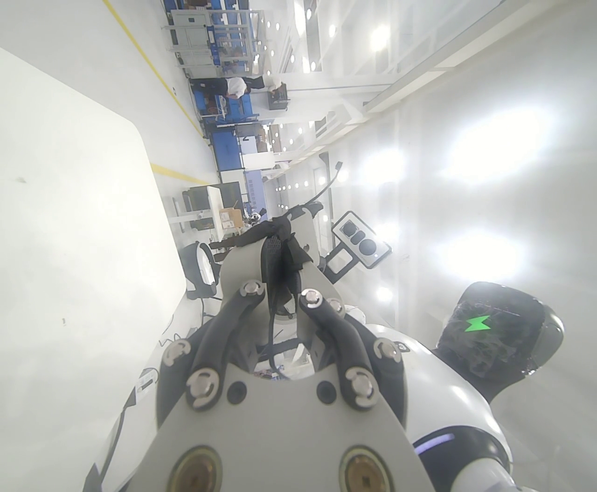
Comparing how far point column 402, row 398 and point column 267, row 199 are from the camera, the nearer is point column 402, row 398.
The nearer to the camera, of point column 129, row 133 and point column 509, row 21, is point column 129, row 133.
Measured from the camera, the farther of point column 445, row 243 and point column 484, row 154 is point column 445, row 243.
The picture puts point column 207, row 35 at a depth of 395 centimeters.
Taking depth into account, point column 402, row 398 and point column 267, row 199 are 676 centimeters apart.
